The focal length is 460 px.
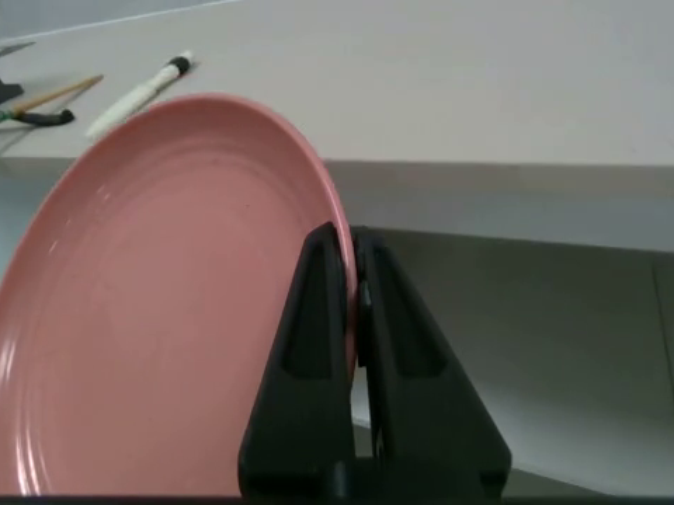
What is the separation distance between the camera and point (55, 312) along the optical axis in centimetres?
17.3

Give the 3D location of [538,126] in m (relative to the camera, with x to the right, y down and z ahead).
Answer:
(0.108, -0.068, 0.251)

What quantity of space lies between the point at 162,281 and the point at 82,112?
38.2 cm

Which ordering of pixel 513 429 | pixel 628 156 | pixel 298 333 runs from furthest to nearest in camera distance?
pixel 513 429
pixel 628 156
pixel 298 333

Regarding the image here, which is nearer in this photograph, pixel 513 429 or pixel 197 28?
pixel 513 429

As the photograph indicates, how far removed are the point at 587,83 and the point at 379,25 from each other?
0.834 ft

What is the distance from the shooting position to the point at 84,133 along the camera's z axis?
395 millimetres

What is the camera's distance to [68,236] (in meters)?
0.175

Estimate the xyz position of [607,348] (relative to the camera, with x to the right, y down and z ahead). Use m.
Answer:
(0.304, 0.109, 0.527)

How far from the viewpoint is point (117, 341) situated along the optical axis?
0.532ft

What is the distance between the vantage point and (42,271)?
17.5cm

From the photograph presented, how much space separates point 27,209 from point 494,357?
557 mm

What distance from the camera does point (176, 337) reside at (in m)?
0.152

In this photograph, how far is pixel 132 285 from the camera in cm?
16.5

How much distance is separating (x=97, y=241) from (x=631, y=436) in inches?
19.95

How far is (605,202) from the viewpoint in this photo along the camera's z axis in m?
0.226

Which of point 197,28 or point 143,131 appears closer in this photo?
point 143,131

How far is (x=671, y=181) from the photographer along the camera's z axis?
8.14 inches

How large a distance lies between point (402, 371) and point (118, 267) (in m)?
0.129

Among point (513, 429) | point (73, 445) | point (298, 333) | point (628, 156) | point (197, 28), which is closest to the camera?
point (298, 333)

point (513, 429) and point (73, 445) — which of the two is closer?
point (73, 445)

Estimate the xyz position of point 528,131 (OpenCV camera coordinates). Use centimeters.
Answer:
(10.2, -6.5, 24.9)

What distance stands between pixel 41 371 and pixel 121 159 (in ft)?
0.286
